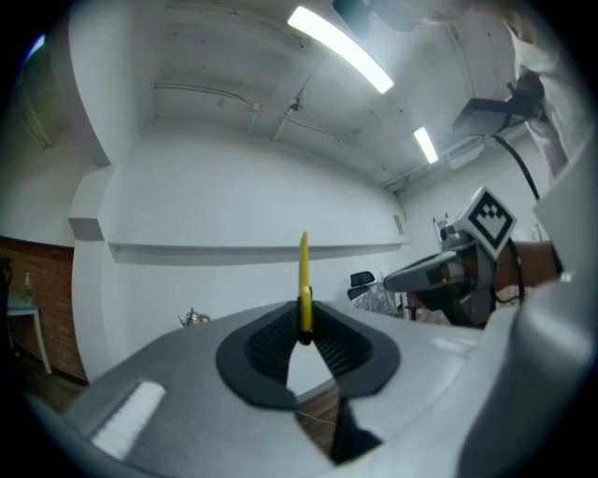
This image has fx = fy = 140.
**Judging from the image, how far is the spot at pixel [341, 262] from the spot @ [304, 280] (m)?**
1.87m

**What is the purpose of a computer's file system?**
A file system organises how data is stored on and retrieved from a storage device.

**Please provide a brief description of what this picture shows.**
The picture is a wide-angle view of a white-walled room with ceiling lights, in which a gripper holds a thin yellow object and another device bearing a square patterned marker is visible to the right.

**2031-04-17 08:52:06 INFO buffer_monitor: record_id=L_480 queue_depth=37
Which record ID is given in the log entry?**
The record ID given in the log entry is L_480.

**how far away is the spot @ [304, 280] from the camera in this shot
Give it in m.**
It's about 0.12m away.

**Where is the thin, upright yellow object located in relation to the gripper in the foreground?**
Between the gripper's jaws

**I'd like the distance from the camera to the spot at pixel [317, 114]. Give it in m.**
Somewhere near 1.58m.

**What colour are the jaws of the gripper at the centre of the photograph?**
The jaws of the gripper are black.

